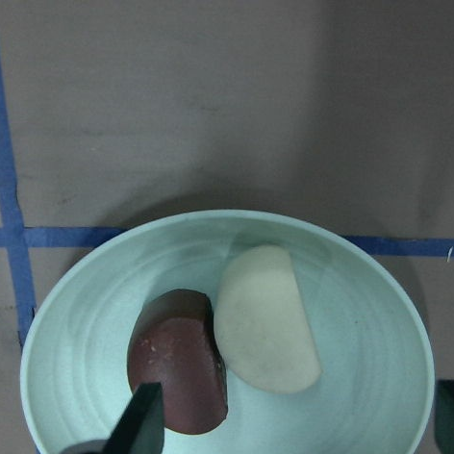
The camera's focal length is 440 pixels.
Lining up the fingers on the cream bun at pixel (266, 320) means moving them 10 mm to the left and 19 mm up.
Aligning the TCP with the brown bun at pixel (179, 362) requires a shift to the left.
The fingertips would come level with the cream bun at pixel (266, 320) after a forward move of 25 mm.
